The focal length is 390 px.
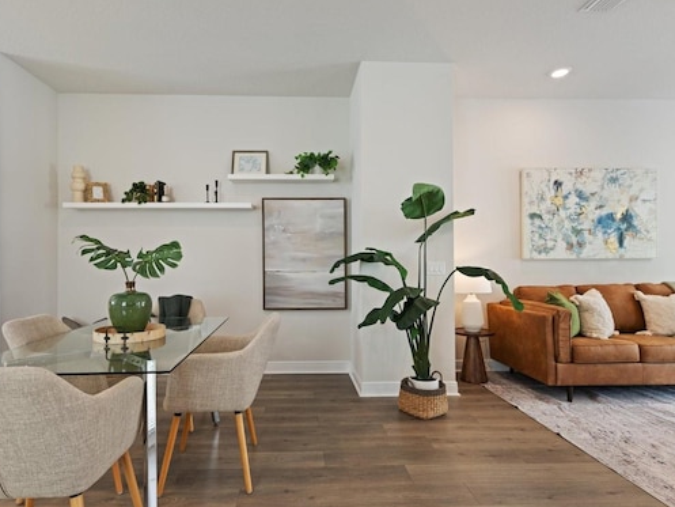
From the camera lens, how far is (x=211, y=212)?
164 inches

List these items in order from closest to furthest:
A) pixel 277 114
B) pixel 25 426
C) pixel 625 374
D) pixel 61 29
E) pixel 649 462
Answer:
pixel 25 426 → pixel 649 462 → pixel 61 29 → pixel 625 374 → pixel 277 114

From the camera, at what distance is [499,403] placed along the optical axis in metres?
3.43

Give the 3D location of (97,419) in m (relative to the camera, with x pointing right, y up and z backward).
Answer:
(-0.81, -0.56, -1.25)

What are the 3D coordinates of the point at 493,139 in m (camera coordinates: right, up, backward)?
(1.72, 1.27, -4.61)

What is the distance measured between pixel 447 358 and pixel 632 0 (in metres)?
2.96

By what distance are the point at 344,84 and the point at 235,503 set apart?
146 inches

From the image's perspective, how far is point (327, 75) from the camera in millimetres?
3840

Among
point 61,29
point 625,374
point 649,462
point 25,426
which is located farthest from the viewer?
point 625,374

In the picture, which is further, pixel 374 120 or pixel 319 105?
pixel 319 105

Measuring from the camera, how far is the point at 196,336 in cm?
215

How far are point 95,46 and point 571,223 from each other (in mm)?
4972

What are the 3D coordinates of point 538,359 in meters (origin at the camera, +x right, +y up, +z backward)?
(1.75, -0.93, -3.60)

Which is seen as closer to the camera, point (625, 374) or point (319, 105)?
point (625, 374)

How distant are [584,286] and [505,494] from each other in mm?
3013

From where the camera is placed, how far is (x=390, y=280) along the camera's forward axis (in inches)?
141

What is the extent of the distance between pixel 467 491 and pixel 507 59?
347cm

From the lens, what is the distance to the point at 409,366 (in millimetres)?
3574

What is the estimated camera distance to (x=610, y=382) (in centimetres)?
349

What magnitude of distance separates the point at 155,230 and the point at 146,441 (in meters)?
2.99

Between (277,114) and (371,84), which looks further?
(277,114)

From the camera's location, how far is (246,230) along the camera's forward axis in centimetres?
421

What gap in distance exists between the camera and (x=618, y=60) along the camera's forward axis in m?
3.83
